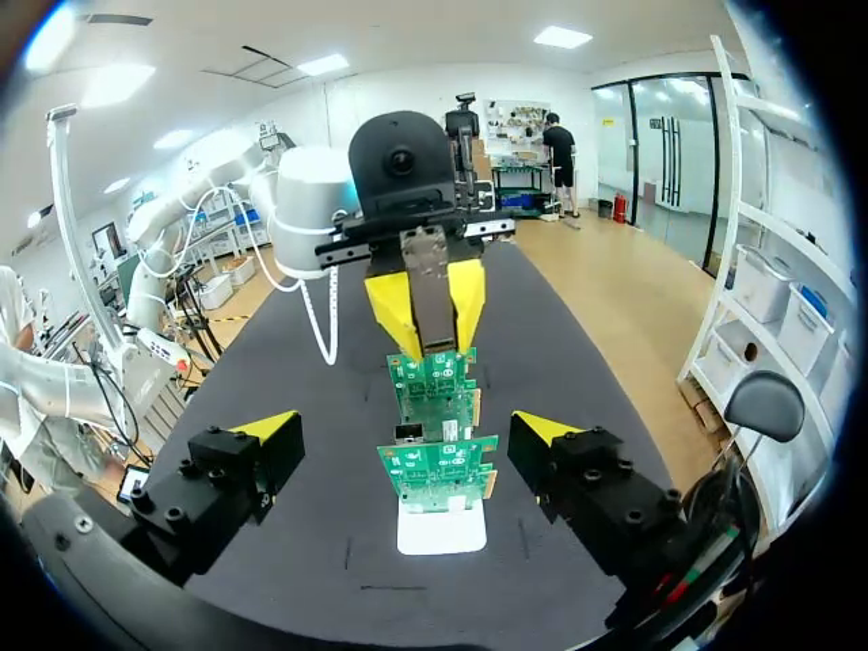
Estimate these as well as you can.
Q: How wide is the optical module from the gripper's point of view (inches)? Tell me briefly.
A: Just about 0.6 inches.
